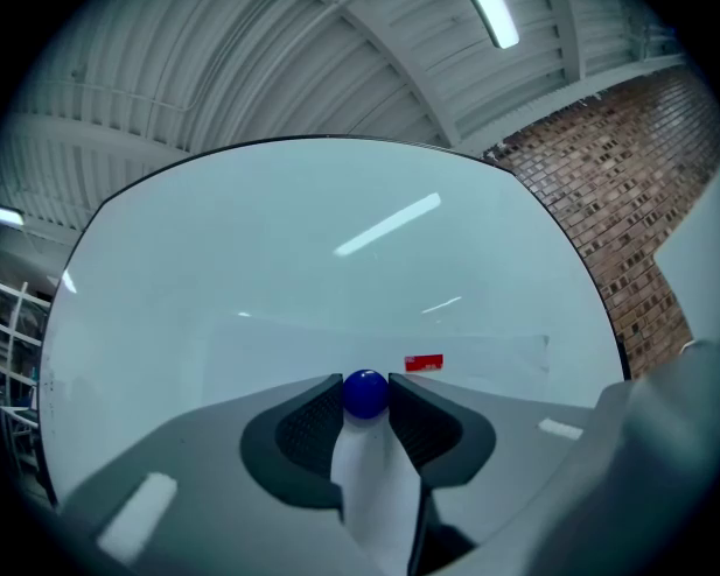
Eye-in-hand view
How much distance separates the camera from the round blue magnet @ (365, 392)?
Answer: 3.6 inches.
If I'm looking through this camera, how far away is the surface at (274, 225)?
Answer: 6.4 inches.
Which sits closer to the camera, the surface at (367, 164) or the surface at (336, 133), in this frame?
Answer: The surface at (367, 164).
